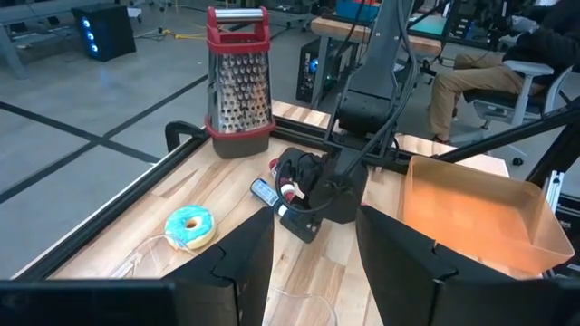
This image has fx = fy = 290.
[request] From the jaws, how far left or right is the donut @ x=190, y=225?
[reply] 18.5 centimetres to the left
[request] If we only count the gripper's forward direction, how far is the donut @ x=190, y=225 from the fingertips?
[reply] around 33.9 centimetres
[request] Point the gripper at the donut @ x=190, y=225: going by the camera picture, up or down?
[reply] down
